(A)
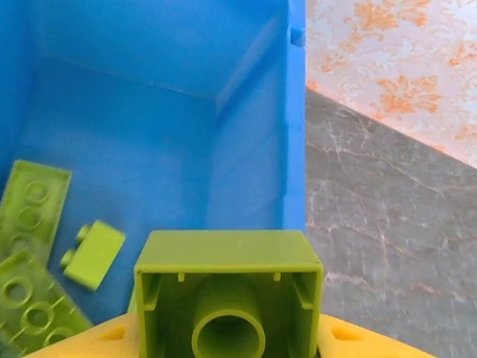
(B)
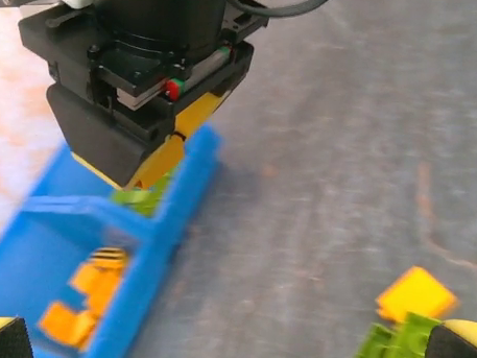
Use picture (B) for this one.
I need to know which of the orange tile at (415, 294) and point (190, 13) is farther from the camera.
The orange tile at (415, 294)
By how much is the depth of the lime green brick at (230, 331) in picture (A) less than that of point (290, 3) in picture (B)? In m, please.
0.60 meters
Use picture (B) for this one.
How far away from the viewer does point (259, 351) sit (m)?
About 0.34 meters
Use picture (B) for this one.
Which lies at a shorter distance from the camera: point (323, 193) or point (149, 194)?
Point (323, 193)
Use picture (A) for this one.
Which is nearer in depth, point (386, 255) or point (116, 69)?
Point (116, 69)
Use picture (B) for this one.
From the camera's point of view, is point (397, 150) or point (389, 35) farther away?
Point (389, 35)
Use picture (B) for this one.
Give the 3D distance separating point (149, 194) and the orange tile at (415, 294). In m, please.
About 0.34 meters
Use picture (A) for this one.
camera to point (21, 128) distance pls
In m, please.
About 0.25 meters
